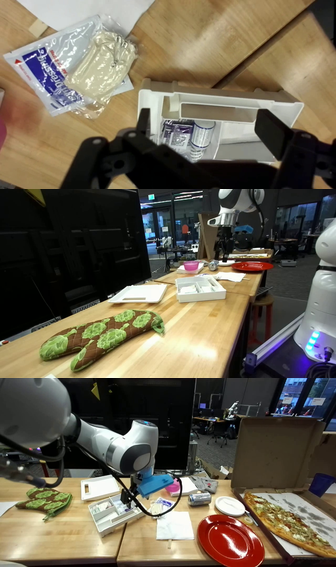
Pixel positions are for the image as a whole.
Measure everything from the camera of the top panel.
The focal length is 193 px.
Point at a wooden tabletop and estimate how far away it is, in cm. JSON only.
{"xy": [181, 47], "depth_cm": 25.8}
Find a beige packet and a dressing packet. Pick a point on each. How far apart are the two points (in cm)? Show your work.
Beige packet: at (100, 68), depth ≈ 24.7 cm
Dressing packet: at (42, 68), depth ≈ 25.5 cm
Offset in the image plane ≈ 7.9 cm
Depth offset = 25.5 - 24.7 = 0.8 cm
Distance = sqrt(offset in the image plane^2 + depth offset^2) = sqrt(7.9^2 + 0.8^2) = 7.9 cm
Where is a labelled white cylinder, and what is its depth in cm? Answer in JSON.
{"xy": [202, 133], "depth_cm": 29.2}
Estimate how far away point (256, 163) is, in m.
0.09
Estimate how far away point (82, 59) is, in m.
0.25
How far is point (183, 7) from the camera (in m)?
0.23
